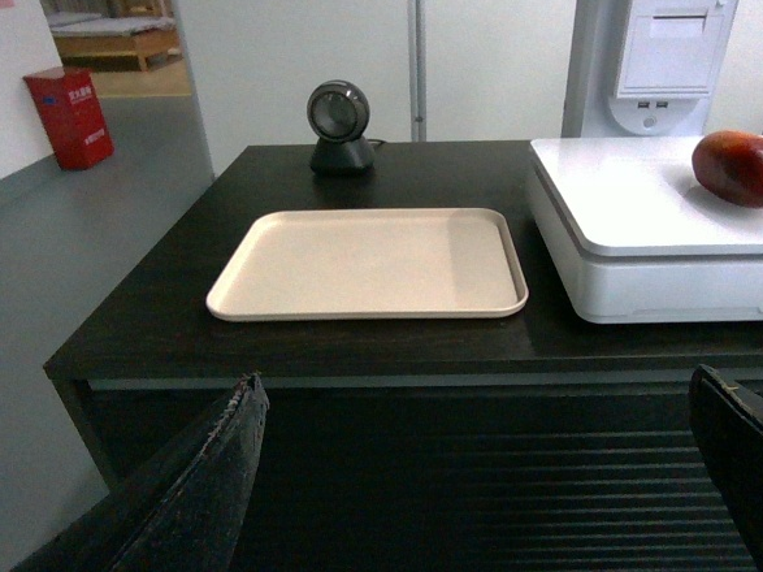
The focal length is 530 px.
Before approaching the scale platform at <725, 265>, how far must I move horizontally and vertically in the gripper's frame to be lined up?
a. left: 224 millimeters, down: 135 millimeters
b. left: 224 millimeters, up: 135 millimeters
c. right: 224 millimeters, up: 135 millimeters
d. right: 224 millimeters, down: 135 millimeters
d. right: 224 millimeters, down: 135 millimeters

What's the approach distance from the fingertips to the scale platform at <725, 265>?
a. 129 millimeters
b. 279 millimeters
b. 279 millimeters

